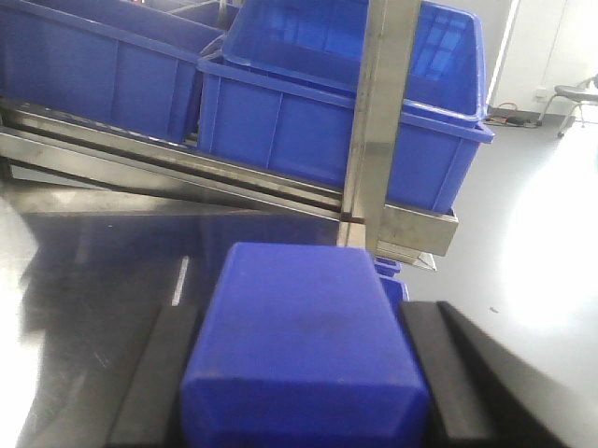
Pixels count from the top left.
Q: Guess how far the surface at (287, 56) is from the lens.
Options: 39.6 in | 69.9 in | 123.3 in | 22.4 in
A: 39.6 in
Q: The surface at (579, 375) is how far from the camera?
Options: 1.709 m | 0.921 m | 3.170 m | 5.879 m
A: 1.709 m
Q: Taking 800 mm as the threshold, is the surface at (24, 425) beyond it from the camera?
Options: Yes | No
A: No
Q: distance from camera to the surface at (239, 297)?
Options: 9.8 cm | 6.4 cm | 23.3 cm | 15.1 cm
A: 9.8 cm
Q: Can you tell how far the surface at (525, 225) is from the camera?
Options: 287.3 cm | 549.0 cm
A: 287.3 cm
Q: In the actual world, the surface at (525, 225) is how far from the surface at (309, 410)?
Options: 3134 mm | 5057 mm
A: 3134 mm
